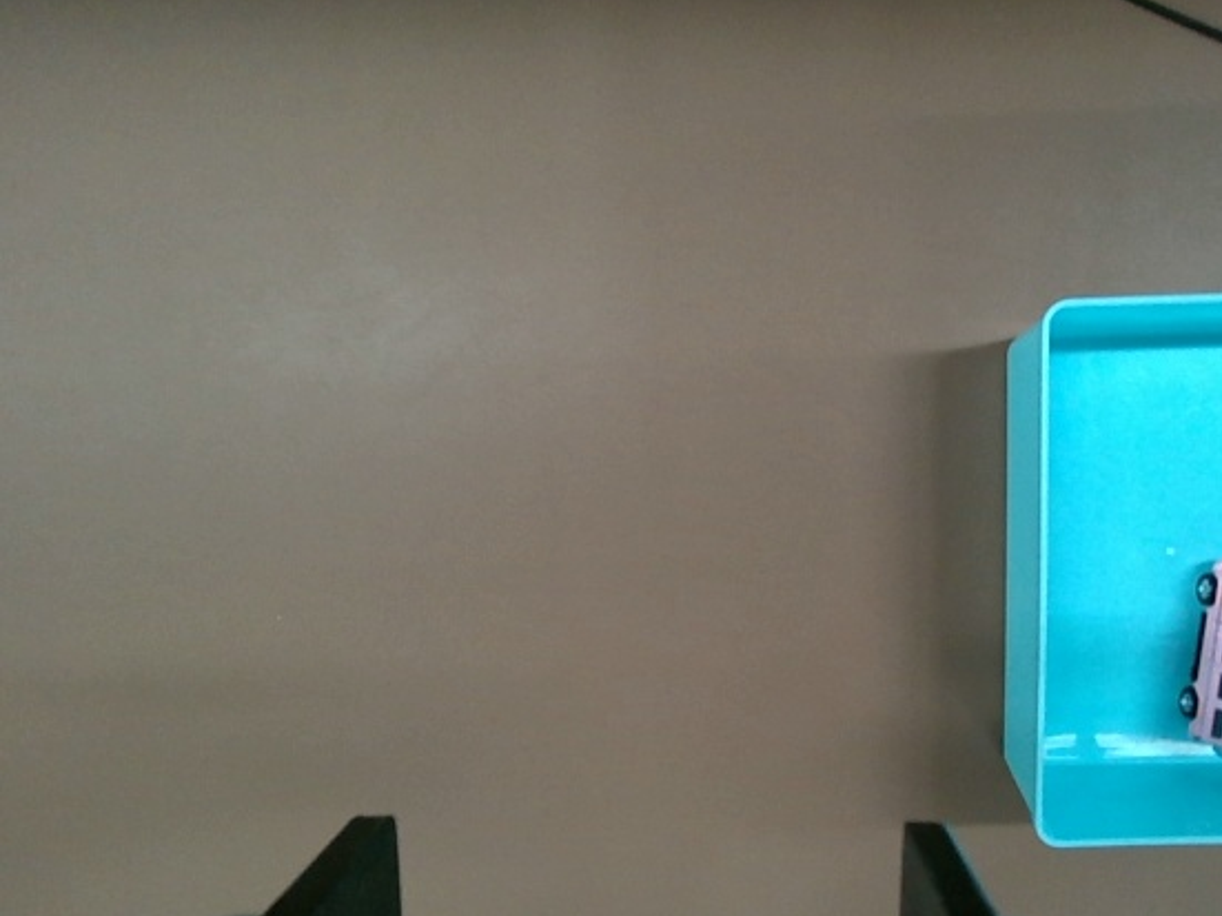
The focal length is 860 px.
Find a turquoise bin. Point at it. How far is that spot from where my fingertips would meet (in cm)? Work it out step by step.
Where the fingertips would meet: at (658, 841), depth ≈ 16.4 cm
Turquoise bin: at (1189, 431), depth ≈ 57.9 cm
Forward = object depth − fingertip depth = 57.9 − 16.4 = 41.5 cm
Right of the fingertips ≈ 33.3 cm
Down from the fingertips ≈ -12.6 cm
Distance = √(forward² + right² + down²) = √(41.5² + 33.3² + (-12.6)²) = 54.7 cm
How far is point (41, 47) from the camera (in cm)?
58.3
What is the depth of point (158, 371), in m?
0.607
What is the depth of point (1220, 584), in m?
0.575
